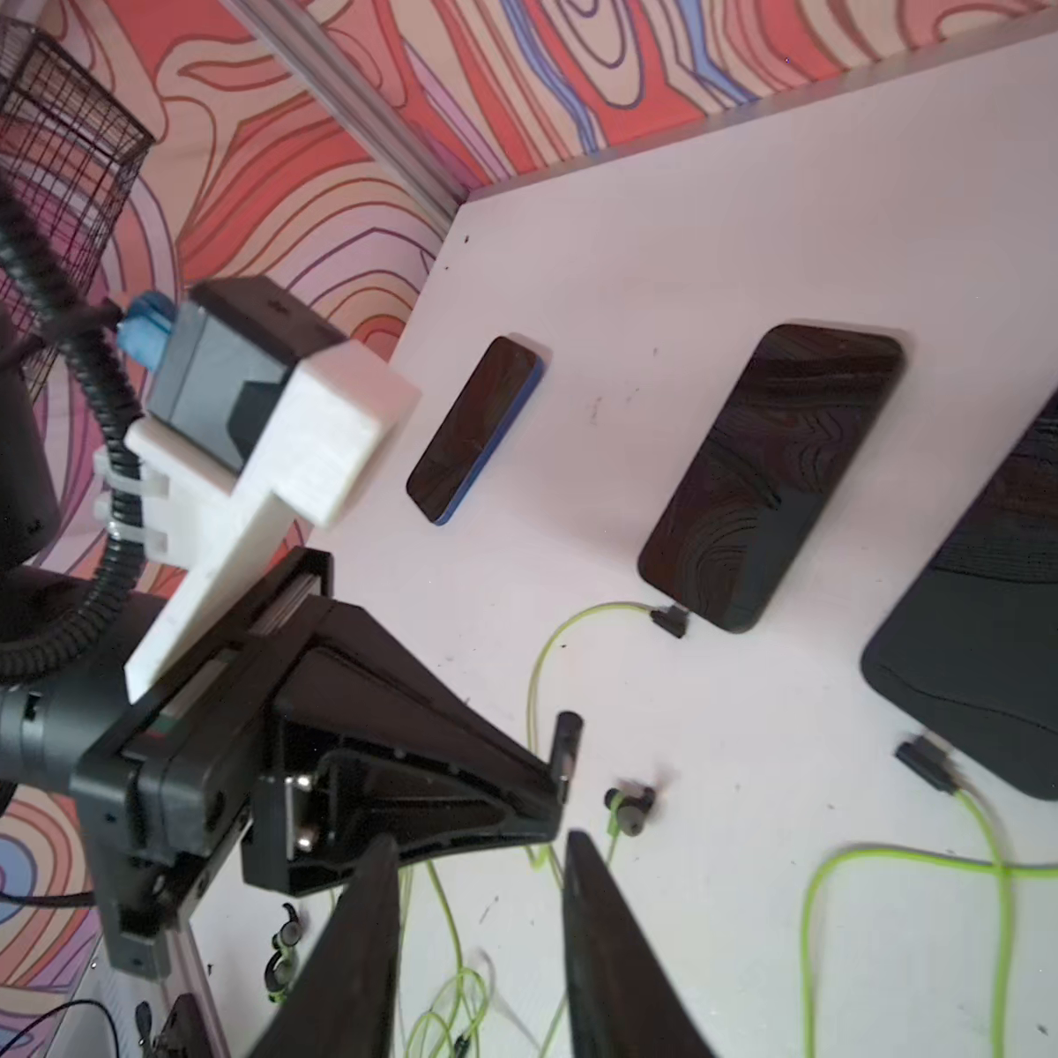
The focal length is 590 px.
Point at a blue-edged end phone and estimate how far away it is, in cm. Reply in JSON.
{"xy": [509, 368], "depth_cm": 47.2}
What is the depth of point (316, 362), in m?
0.122
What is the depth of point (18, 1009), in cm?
60.2
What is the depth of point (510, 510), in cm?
43.0
